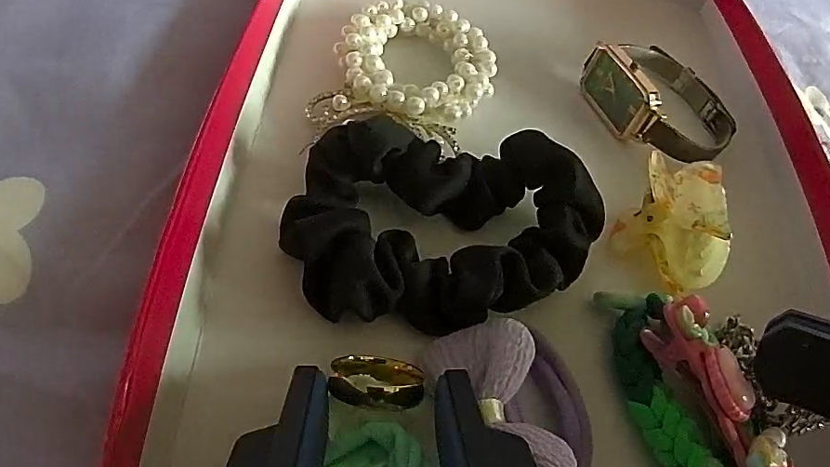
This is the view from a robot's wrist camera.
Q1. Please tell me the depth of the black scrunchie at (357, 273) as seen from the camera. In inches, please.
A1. approx. 5.3 in

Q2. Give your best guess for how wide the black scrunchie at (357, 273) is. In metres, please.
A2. approx. 0.048 m

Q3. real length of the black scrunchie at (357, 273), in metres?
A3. approx. 0.081 m

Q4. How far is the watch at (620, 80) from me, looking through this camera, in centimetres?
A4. approx. 18.7 cm

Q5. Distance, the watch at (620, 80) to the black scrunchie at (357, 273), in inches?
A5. approx. 4.9 in

